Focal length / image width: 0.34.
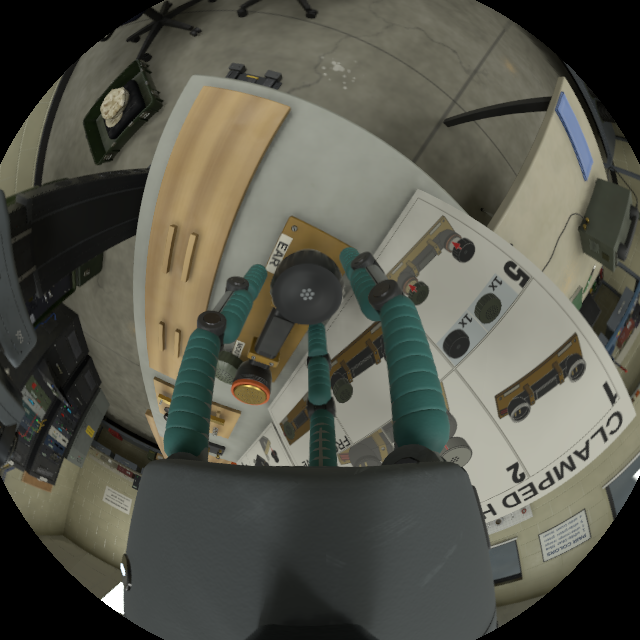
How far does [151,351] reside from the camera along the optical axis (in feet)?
0.939

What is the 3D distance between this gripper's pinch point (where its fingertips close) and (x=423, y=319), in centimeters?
10.4

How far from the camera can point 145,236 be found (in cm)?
18.9

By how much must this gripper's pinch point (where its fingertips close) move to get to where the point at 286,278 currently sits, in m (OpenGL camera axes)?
(-0.015, 0.010, 0.013)

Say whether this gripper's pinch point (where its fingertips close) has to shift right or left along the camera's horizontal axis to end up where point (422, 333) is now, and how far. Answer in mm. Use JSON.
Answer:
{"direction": "right", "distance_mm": 44}

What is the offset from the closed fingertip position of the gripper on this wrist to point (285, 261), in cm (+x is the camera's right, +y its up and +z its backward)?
(-1.7, 2.5, 0.5)

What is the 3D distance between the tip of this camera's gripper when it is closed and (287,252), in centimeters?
7.1

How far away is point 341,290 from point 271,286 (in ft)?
0.175

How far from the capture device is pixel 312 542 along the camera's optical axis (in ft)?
0.049

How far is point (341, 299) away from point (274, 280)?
0.174 feet

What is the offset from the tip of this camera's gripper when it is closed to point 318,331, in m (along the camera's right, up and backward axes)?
(0.008, -0.030, -0.017)

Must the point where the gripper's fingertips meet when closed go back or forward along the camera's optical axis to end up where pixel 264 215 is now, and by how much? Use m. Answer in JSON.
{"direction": "forward", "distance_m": 0.029}

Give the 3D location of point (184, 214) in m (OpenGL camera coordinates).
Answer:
(-0.143, 0.111, -0.176)

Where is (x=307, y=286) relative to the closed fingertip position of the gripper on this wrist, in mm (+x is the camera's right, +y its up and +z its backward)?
(0, 6, 4)

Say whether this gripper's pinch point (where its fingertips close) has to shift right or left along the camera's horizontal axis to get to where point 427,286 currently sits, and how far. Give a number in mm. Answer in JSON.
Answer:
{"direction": "right", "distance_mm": 105}

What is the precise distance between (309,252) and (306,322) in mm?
57

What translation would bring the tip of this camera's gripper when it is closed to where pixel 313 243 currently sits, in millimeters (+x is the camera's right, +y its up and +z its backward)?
(3, 57, -41)

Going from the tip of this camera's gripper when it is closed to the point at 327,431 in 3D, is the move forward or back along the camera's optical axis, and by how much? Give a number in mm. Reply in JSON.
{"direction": "back", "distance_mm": 51}

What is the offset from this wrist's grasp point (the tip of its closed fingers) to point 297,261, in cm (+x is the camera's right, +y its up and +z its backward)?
(-0.6, 2.2, 1.7)

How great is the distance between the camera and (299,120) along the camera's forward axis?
0.454ft
